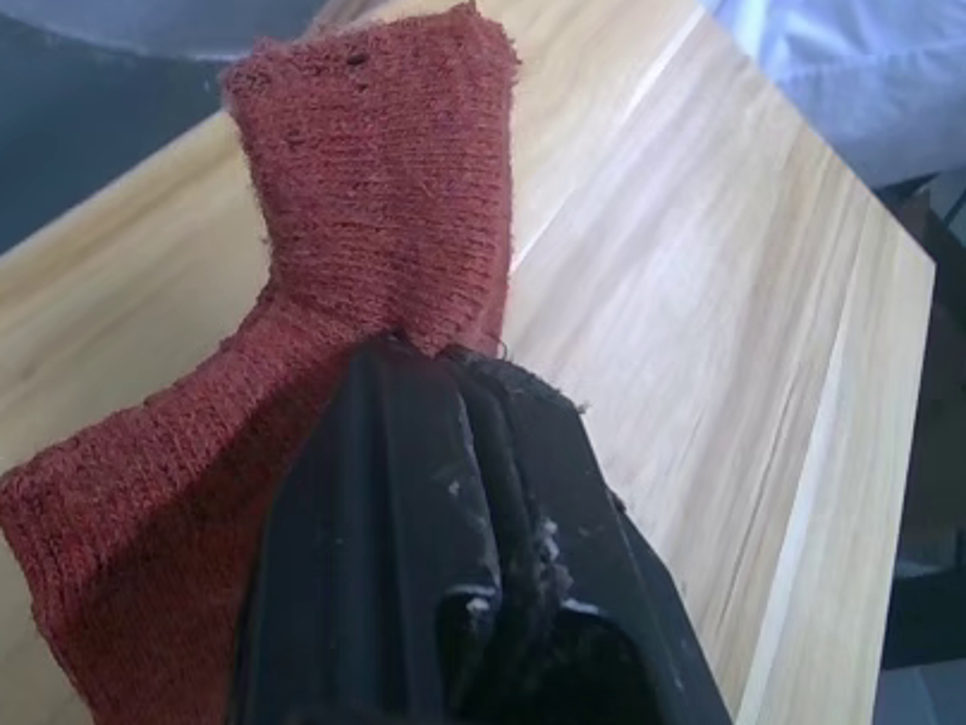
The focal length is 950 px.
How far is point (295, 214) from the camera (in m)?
0.109
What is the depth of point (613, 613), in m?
0.062
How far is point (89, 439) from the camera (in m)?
0.098
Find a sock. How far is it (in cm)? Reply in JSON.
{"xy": [374, 130], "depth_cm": 10.9}
